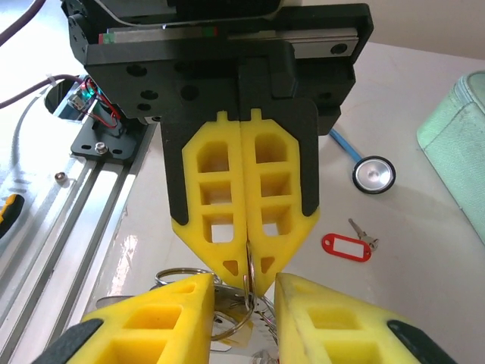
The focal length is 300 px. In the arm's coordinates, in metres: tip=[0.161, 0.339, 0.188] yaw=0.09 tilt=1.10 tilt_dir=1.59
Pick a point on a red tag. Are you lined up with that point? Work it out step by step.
Red tag: pixel (361, 254)
Where the gripper would land if lowered straight down: (241, 297)
Offset right in the picture ≈ 0.139 m
Offset up in the picture ≈ 0.087 m
Picture right, in the arm's axes = (cos(yaw), sin(yaw)) = (cos(0.09), sin(0.09)) = (0.996, 0.090)
Picture up, in the arm's axes = (-sin(yaw), cos(yaw)) = (-0.090, 0.996)
Move = offset right × picture right + offset up × picture up = 0.139 × (0.996, 0.090) + 0.087 × (-0.090, 0.996) = (0.131, 0.099) m
Goal = tip + move = (0.161, 0.339) + (0.131, 0.099) = (0.292, 0.438) m
Distance to move = √(0.131² + 0.099²) = 0.164 m
Lined up (within 0.02 m)? 0.164 ≥ 0.02, so no
